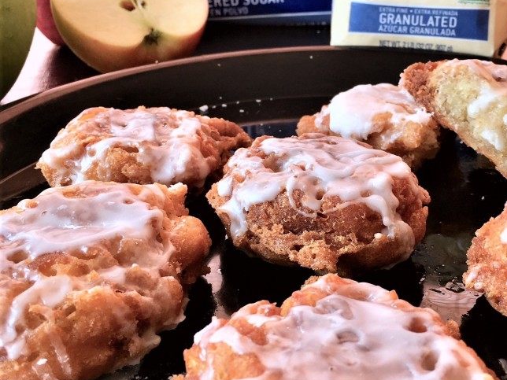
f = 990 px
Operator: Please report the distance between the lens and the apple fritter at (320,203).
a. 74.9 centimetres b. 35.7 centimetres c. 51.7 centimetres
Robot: b.
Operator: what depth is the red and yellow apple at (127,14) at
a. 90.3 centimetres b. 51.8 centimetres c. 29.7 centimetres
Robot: b.
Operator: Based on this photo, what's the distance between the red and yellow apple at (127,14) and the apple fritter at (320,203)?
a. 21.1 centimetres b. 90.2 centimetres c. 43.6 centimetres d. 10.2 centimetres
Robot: a.
